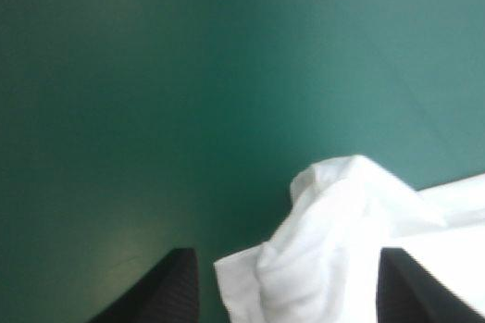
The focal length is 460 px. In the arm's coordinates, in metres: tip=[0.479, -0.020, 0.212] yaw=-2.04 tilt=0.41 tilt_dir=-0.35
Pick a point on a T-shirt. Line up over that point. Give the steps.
T-shirt: pixel (329, 275)
Where the gripper would land: (301, 230)
Gap right in the image ≈ 0.013 m
Gap up in the image ≈ -0.021 m
Image right, in the arm's axes = (cos(yaw), sin(yaw)) = (cos(-2.04), sin(-2.04)) = (-0.452, -0.892)
Image up, in the arm's axes = (-sin(yaw), cos(yaw)) = (0.892, -0.452)
Move = gap right × image right + gap up × image up = 0.013 × (-0.452, -0.892) + (-0.021) × (0.892, -0.452) = (-0.025, -0.002) m
Goal = tip + move = (0.479, -0.020) + (-0.025, -0.002) = (0.454, -0.022) m
Length of the move = √((-0.025)² + (-0.002)²) = 0.025 m
Lined up to begin with (within 0.02 m)? 0.025 ≥ 0.02, so no
